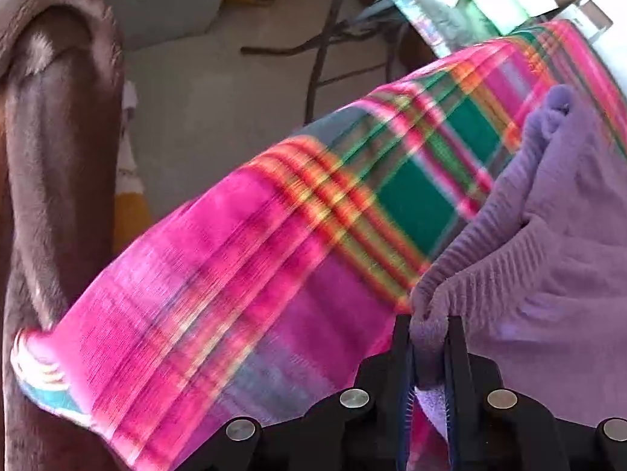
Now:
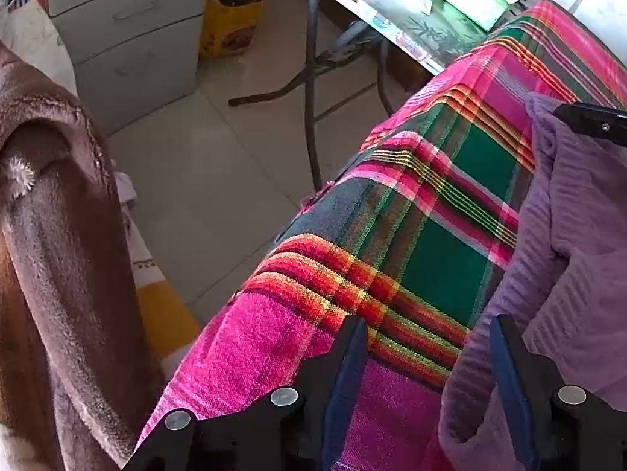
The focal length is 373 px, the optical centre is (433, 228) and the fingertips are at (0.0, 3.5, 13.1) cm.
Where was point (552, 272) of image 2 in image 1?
[513, 236]
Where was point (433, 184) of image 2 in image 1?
[422, 131]
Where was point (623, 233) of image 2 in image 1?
[590, 230]
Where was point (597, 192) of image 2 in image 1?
[577, 188]
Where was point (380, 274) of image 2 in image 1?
[357, 187]
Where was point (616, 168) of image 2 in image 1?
[600, 176]
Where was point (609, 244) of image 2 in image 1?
[574, 232]
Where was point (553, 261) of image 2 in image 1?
[519, 225]
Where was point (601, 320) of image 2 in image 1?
[551, 285]
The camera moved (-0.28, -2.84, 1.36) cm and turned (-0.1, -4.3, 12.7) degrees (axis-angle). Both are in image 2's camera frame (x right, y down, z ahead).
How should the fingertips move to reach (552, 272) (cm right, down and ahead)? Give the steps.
In image 1: (513, 236)
Lens distortion: small
Without the rotation = (513, 236) rotated by (0.1, 4.3, -12.7) degrees = (542, 214)
Disparity in y = 214 - 272 = -58 px
Pixels from centre = 214 - 228 = -14 px
Depth = (focal length · move down - pixels from centre · move ahead) / disparity = (373 · (-2.84) - (-14) · 1.36) / (-58) = (-1059.32 - (-19.04)) / (-58) = -1040.28 / (-58) = 17.9 cm
Right of the camera ≈ 6.0 cm
Down from the camera ≈ 2.2 cm
From the fingertips = (right, down, depth) - fingertips = (6.0, 2.2, 17.9) - (0.0, 3.5, 13.1) = (6.0, -1.3, 4.8) cm
Between the fingers? no
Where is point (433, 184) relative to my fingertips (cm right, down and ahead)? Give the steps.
In image 1: (422, 131)
Lens distortion: small
Without the rotation = (422, 131) rotated by (0.1, 4.3, -12.7) degrees = (429, 132)
Disparity in y = 132 - 184 = -52 px
Pixels from centre = 132 - 228 = -96 px
Depth = (focal length · move down - pixels from centre · move ahead) / disparity = (373 · (-2.84) - (-96) · 1.36) / (-52) = (-1059.32 - (-130.56)) / (-52) = -928.76 / (-52) = 17.9 cm
Right of the camera = (x - centre x) · depth / focal length = (433 - 433) · 17.9 / 373 = 0.0 cm
Down from the camera = (y - centre y) · depth / focal length = (184 - 228) · 17.9 / 373 = -2.1 cm
From the fingertips = (right, down, depth) - fingertips = (0.0, -2.1, 17.9) - (0.0, 3.5, 13.1) = (0.0, -5.6, 4.8) cm
Between the fingers? no
